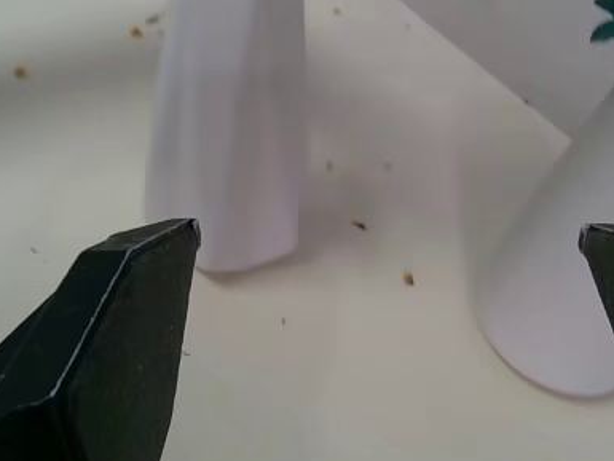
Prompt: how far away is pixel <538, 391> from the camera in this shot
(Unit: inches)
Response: 10.9

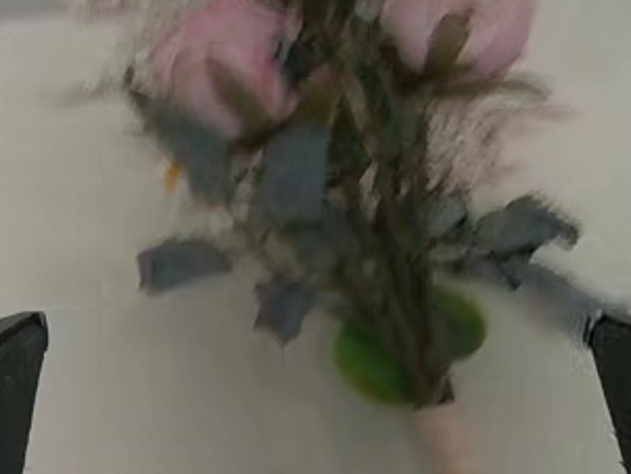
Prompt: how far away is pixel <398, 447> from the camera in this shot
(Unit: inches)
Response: 8.8

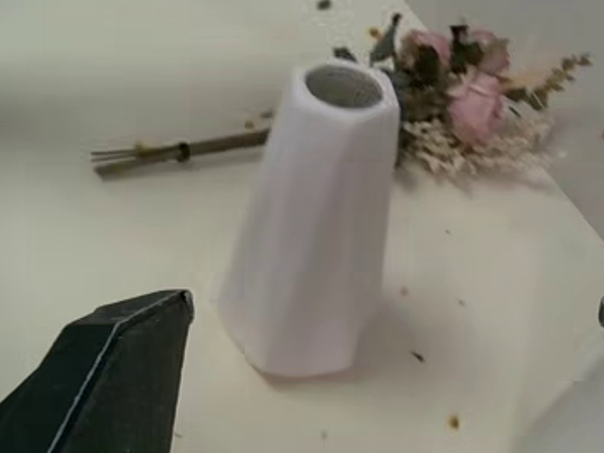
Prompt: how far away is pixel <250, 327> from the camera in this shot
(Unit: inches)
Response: 12.1

